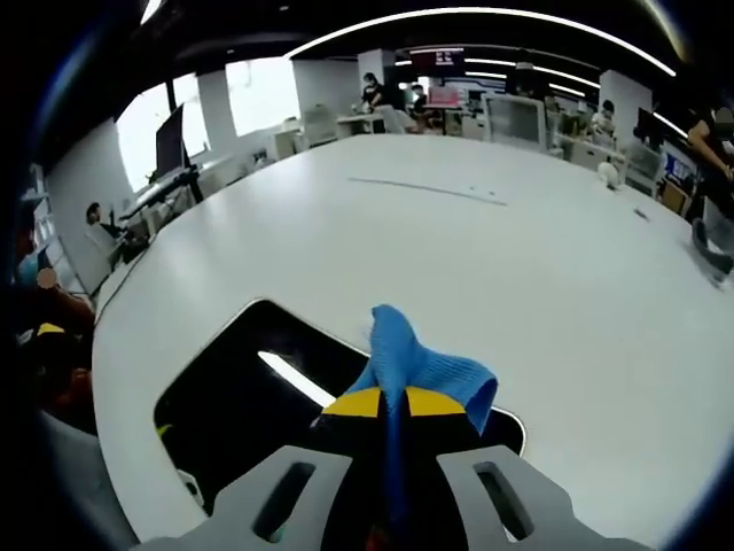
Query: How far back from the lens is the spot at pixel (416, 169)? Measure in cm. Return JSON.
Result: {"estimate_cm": 46.5}
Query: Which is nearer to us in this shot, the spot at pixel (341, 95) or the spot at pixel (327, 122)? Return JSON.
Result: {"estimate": "spot at pixel (327, 122)"}
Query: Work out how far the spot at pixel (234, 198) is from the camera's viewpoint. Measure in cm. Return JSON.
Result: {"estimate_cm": 48.5}
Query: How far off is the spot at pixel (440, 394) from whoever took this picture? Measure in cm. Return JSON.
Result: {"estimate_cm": 9.4}
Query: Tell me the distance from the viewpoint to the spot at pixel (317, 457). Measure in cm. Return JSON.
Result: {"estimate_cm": 5.3}
